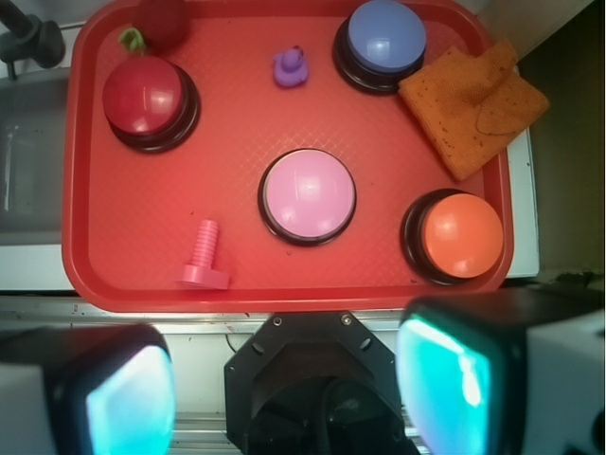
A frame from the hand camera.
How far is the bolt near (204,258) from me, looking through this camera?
9.9 in
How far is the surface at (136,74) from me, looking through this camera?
9.7 in
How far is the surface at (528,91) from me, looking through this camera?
10.9 in
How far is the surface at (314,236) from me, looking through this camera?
9.8 in
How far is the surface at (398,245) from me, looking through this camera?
11.0 in
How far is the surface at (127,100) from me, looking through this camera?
9.7 in
